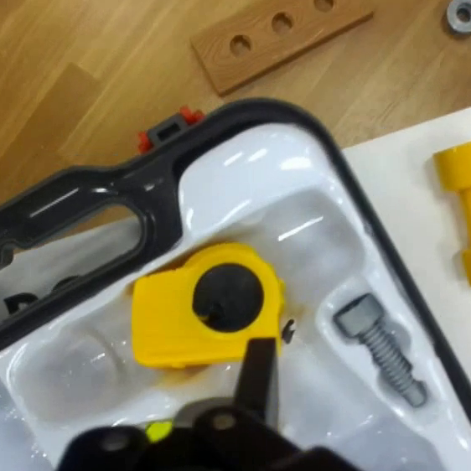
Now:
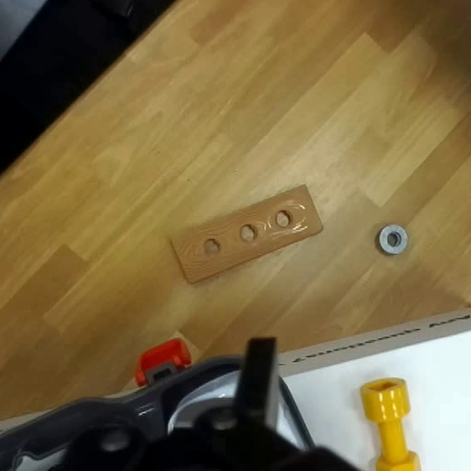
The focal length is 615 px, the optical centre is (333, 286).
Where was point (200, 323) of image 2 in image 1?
hidden
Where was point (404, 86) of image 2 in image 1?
out of view
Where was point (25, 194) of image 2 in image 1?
[19, 6]
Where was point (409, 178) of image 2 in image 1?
out of view
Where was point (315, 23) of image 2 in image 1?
out of view
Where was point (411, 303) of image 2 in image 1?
out of view
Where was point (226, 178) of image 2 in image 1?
out of view
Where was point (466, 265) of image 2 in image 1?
out of view
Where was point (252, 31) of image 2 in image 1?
out of view
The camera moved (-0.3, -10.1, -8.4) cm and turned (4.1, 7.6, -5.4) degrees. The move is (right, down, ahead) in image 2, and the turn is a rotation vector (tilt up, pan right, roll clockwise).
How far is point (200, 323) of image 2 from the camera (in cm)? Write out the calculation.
In image 1: hidden, so can't triangulate
Estimated depth ~ 48.0 cm
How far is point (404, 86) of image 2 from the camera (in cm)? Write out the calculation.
In image 1: out of view, so can't triangulate
Estimated depth ~ 50.5 cm
